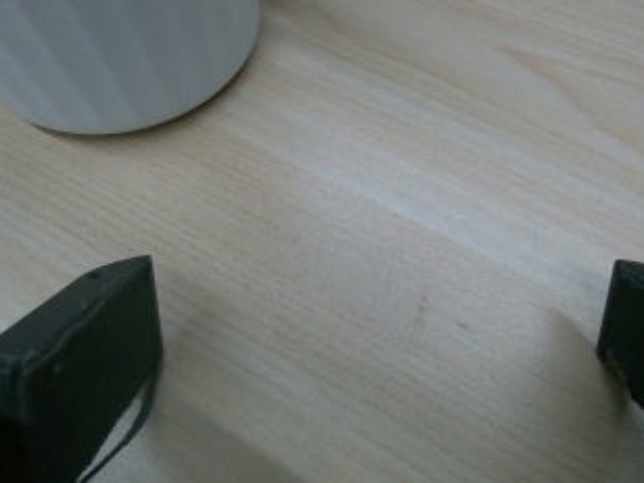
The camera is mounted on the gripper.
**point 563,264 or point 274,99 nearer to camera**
Point 563,264.

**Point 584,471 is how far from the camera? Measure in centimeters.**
~8.7 cm.

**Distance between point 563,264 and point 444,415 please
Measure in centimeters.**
~4.7 cm.

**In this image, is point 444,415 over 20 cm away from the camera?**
Nope.

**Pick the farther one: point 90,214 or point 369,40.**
Point 369,40.

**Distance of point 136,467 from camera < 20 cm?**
Yep.

